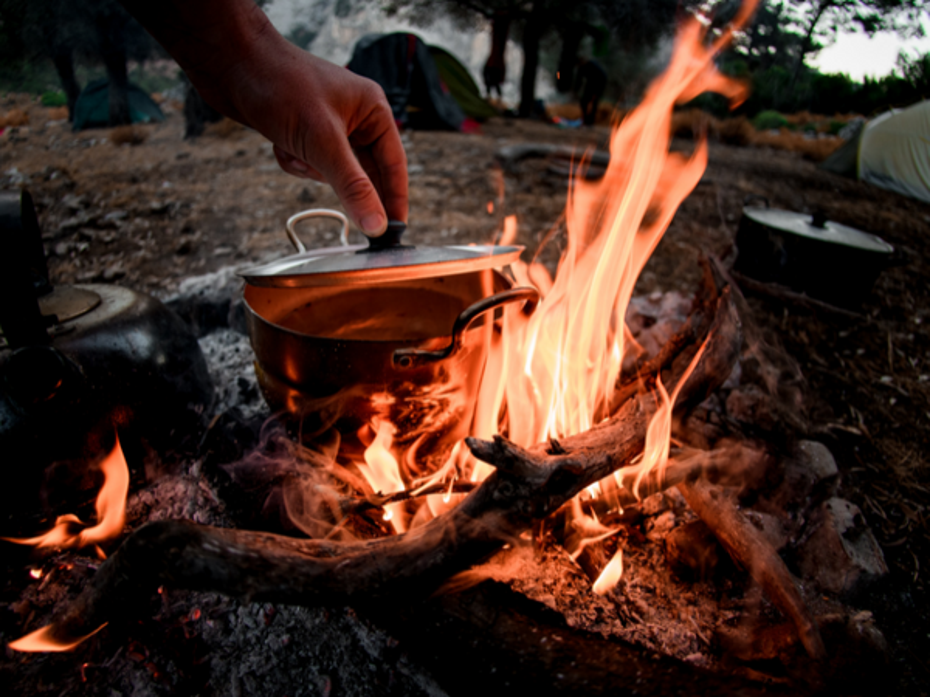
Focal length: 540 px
the pot handle located at (464,324) vs the metal pot lid located at (371,260) (larger): The metal pot lid.
the rock located at (840,550) - width: 74 mm.
the rock located at (840,550) → the pot handle located at (464,324) length: 400 mm.
